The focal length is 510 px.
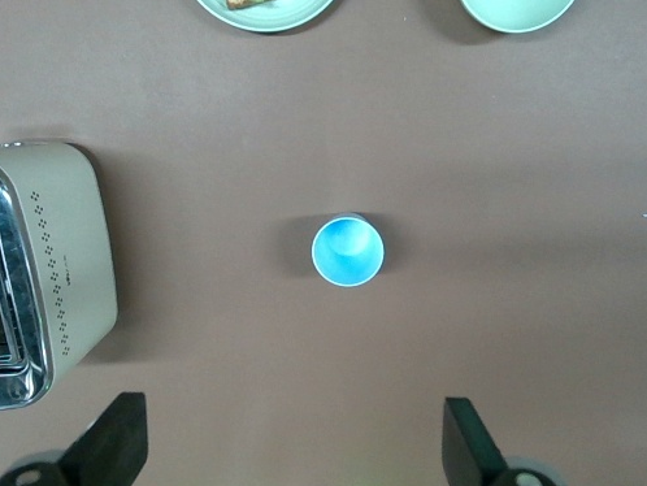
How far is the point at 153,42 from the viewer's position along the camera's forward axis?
22.51 inches

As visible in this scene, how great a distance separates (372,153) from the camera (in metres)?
0.599

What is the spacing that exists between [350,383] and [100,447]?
57.6 centimetres

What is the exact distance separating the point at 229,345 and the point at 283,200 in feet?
0.677

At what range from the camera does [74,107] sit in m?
0.592

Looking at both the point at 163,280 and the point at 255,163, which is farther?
the point at 163,280

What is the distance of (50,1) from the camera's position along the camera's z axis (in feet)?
1.847

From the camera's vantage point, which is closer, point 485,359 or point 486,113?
point 486,113

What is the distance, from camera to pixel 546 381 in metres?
0.669

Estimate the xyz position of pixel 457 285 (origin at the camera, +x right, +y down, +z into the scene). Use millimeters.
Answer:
(171, 53, 638)

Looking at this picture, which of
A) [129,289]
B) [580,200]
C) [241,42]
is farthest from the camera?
[129,289]

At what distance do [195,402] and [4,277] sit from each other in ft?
1.040

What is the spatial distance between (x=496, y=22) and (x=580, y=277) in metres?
0.328

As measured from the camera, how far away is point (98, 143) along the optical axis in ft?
1.974

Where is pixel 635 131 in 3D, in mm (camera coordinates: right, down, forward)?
(370, -132, 586)

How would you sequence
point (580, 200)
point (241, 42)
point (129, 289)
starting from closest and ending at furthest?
point (241, 42) < point (580, 200) < point (129, 289)

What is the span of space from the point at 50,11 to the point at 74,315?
0.345 m

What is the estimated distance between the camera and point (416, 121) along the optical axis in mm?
589

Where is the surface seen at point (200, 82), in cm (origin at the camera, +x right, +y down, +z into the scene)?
(-14.3, -18.7, 58.2)

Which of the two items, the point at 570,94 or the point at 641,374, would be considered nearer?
the point at 570,94

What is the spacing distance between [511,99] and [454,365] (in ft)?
1.128

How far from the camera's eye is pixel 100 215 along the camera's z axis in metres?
0.595

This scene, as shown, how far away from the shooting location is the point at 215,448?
70.5cm
